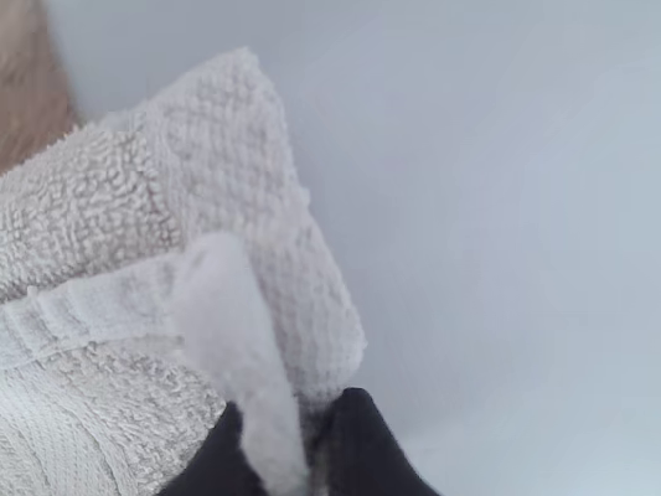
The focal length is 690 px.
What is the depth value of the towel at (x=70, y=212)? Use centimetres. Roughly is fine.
Depth: 10 cm.
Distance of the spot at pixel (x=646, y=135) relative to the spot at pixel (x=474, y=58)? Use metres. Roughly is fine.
They're about 0.03 m apart.
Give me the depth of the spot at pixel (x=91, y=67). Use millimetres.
Approximately 114 mm.
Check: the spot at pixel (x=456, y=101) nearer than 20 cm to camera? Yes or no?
yes
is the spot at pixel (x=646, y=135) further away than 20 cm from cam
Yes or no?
no
